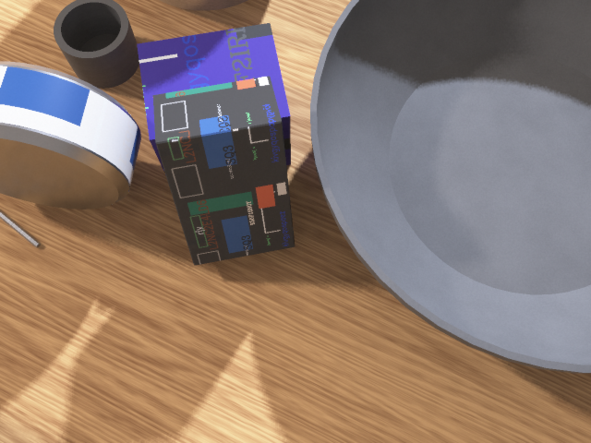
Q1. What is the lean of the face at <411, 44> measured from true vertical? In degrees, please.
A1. 54°

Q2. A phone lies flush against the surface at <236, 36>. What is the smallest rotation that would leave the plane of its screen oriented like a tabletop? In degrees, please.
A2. 0°

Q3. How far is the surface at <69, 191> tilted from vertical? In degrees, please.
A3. 0°

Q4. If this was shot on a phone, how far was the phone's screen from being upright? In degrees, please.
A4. 70°

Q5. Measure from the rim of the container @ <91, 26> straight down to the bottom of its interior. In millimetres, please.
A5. 27 mm

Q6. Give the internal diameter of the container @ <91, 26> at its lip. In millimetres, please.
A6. 31 mm

